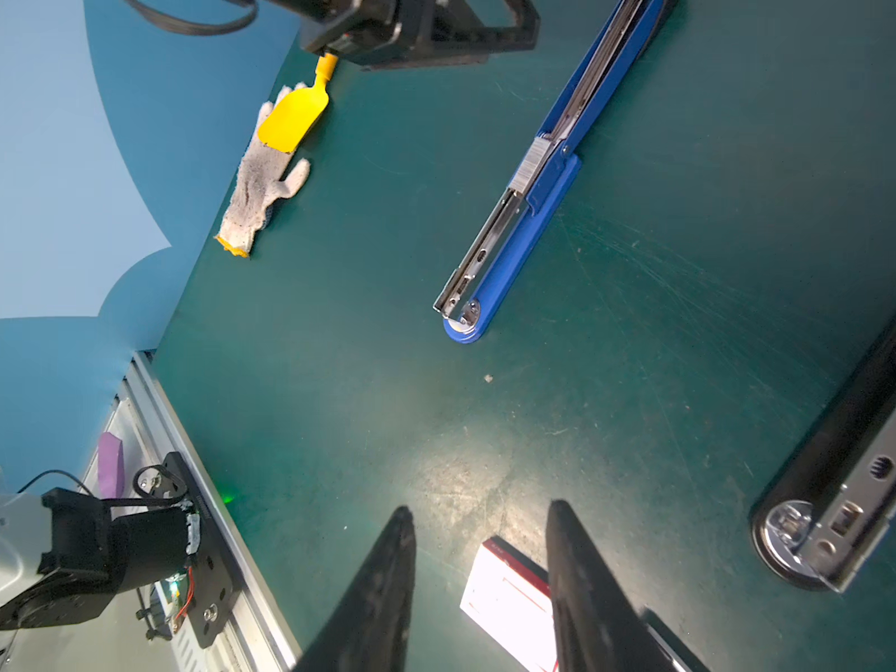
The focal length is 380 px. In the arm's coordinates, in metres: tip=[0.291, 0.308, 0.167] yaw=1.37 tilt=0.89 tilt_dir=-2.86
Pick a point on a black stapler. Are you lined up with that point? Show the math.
Black stapler: pixel (875, 443)
Where the gripper would land if it went straight down: (598, 467)
Gap right in the image ≈ 0.114 m
Gap up in the image ≈ 0.015 m
Image right, in the arm's axes = (cos(yaw), sin(yaw)) = (cos(1.37), sin(1.37)) = (0.199, 0.980)
Image up, in the arm's axes = (-sin(yaw), cos(yaw)) = (-0.980, 0.199)
Move = gap right · image right + gap up · image up = 0.114 · (0.199, 0.980) + 0.015 · (-0.980, 0.199) = (0.008, 0.115) m
New position = tip + move = (0.291, 0.308) + (0.008, 0.115) = (0.299, 0.423) m
Length of the move = √(0.008² + 0.115²) = 0.115 m
Lined up (within 0.02 m)? 0.115 ≥ 0.02, so no
